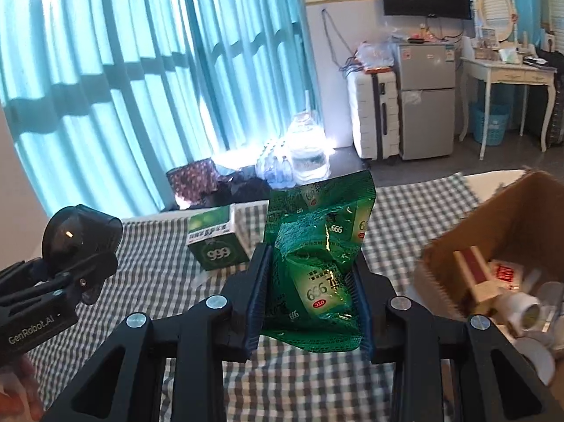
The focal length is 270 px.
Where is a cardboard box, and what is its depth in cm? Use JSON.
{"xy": [216, 242], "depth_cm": 40.6}
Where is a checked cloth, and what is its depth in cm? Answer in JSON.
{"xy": [292, 401], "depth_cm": 24.3}
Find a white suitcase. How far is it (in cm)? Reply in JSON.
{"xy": [373, 95], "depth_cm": 152.8}
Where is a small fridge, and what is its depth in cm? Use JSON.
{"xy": [424, 66], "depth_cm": 142.8}
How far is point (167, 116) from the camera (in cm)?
157.1
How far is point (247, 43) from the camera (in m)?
1.80
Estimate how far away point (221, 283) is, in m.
0.41
